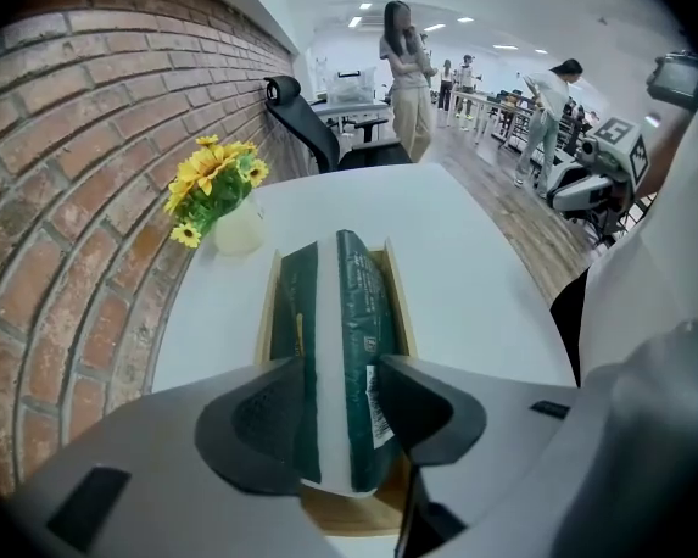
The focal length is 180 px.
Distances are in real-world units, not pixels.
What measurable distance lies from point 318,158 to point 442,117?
4239 mm

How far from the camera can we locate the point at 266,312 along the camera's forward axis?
13.9 centimetres

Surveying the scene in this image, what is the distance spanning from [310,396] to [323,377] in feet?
0.04

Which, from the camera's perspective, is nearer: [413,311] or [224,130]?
[413,311]

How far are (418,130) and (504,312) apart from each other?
185.7 cm

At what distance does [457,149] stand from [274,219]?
10.822 feet

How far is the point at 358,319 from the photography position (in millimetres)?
105

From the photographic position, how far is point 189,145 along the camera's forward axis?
27.5 centimetres

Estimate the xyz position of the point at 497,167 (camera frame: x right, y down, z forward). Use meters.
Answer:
(2.149, -1.562, 1.961)

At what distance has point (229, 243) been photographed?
0.27m

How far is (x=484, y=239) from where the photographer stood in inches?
10.55

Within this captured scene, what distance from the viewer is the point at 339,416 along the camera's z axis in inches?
3.25

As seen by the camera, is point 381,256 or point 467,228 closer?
point 381,256

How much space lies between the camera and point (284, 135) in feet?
3.35

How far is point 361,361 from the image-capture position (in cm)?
9.4

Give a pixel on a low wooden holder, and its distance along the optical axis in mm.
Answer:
[269, 311], 139 mm

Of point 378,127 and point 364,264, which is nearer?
point 364,264

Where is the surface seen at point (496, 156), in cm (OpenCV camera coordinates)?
(242.6, -195.2, 217.3)

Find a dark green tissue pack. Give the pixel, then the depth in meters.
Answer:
[352,311], 0.108 meters
